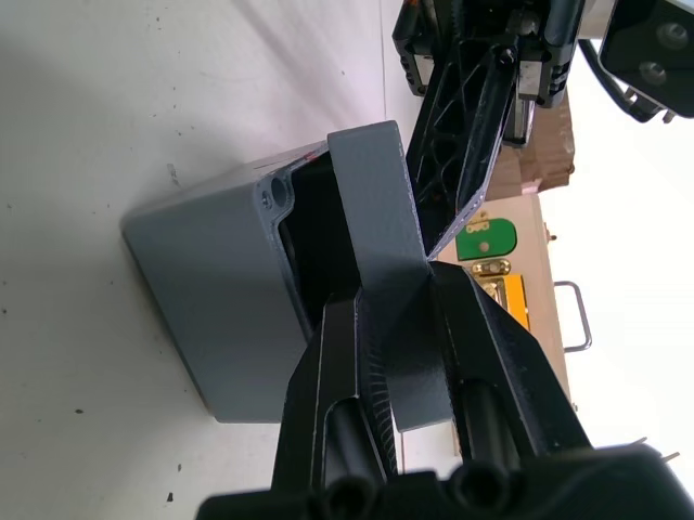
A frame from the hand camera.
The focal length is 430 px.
Input: Give me the range from the camera to the spot at pixel 405,17. Measure in centimetres. Format: JSON
Output: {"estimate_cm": 13.9}
Input: Depth check: which is nearer the camera, the spot at pixel 333,76 or the spot at pixel 419,365? Format: JSON
Output: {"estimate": "spot at pixel 419,365"}
Input: How far is the spot at pixel 111,297 from where the picture was taken? Measure in centimetres. Format: JSON
Output: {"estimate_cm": 9.8}
Input: Along the viewing direction, how far away is the spot at pixel 88,226? Measure in centimetres. Format: JSON
Output: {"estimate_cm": 9.4}
Input: Can you tell how far the spot at pixel 265,399 is from the camera? Measure in centimetres. Format: JSON
Output: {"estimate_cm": 11.3}
